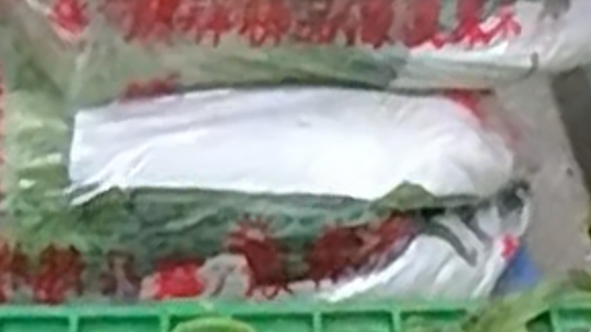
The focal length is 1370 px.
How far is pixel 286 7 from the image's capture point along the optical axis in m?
0.880

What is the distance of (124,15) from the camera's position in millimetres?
843

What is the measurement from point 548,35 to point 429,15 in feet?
0.374

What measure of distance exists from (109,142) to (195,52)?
8.0 cm

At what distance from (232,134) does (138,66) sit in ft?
0.243

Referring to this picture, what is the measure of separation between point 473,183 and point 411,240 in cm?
5.9

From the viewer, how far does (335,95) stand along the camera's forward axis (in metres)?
0.920

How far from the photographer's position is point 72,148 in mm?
846

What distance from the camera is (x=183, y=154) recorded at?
2.841 feet

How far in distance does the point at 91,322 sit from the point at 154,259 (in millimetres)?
215

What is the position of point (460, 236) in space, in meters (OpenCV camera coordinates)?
(0.115, 0.049, 0.956)

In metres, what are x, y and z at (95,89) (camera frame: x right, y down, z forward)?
(-0.127, -0.049, 0.871)

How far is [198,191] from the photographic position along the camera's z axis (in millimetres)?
850

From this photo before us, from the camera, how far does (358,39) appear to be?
90.4 cm

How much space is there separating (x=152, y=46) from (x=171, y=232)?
4.66 inches

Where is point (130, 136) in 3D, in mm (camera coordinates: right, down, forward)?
(-105, -19, 872)

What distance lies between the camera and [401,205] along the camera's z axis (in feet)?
2.910

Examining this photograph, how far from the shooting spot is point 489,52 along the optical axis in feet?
3.117
